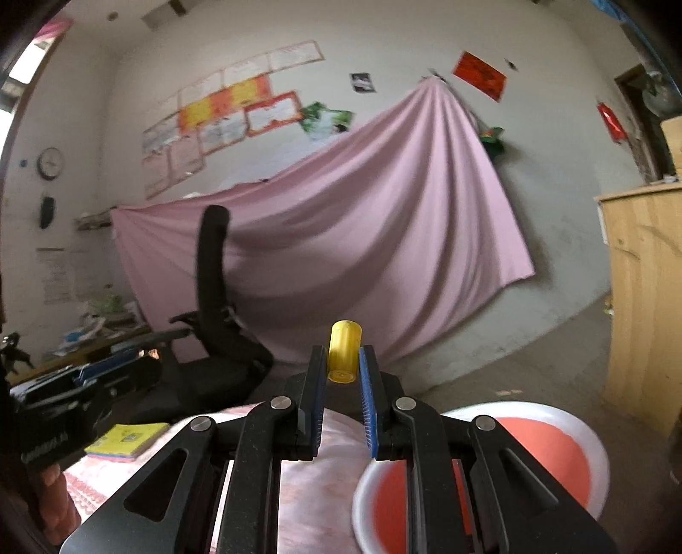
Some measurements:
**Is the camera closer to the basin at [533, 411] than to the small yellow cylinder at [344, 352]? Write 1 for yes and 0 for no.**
0

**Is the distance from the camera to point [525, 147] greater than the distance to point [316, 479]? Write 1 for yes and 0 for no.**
1

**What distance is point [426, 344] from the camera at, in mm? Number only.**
1148

